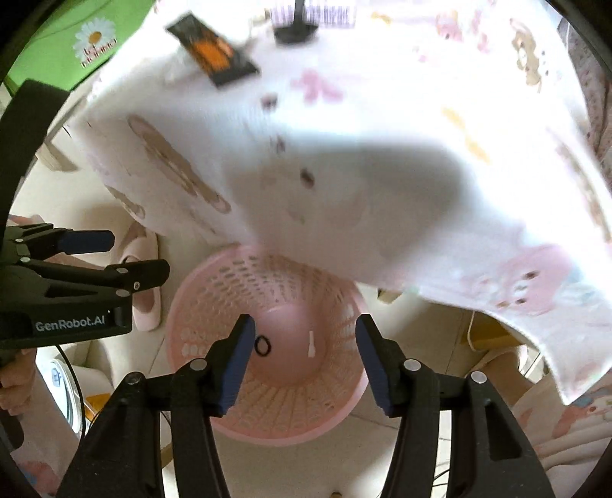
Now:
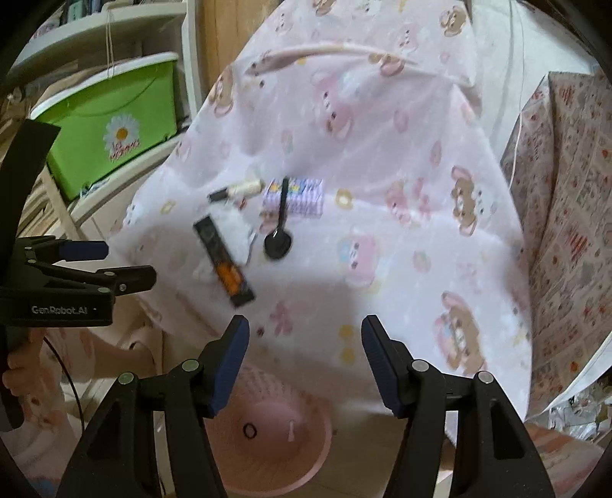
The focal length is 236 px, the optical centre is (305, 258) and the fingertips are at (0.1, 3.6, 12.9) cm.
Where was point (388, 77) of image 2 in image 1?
out of view
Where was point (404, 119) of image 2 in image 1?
out of view
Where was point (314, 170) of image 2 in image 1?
out of view
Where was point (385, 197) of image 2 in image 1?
[435, 24]
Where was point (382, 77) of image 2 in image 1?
out of view
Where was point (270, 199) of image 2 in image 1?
[281, 10]
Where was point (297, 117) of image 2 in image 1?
out of view
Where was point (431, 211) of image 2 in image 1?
[492, 54]
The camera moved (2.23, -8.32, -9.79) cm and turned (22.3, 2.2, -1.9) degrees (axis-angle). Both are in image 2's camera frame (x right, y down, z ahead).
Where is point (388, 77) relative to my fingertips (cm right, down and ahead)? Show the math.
In image 1: out of view, so can't triangulate
Depth by eye ~ 18.7 cm
Right of the camera ~ 9.0 cm
Down from the camera ~ -19.5 cm
From the fingertips = (right, down, depth) - fingertips = (9.0, -19.5, 18.7) - (0.1, 3.6, 12.9) = (8.9, -23.1, 5.8) cm
Between the fingers? no
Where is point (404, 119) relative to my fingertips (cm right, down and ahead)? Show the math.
In image 1: out of view, so can't triangulate
Depth by eye ~ 21.8 cm
Right of the camera ~ 11.2 cm
Down from the camera ~ -15.8 cm
From the fingertips = (right, down, depth) - fingertips = (11.2, -15.8, 21.8) - (0.1, 3.6, 12.9) = (11.1, -19.4, 8.9) cm
Between the fingers? no
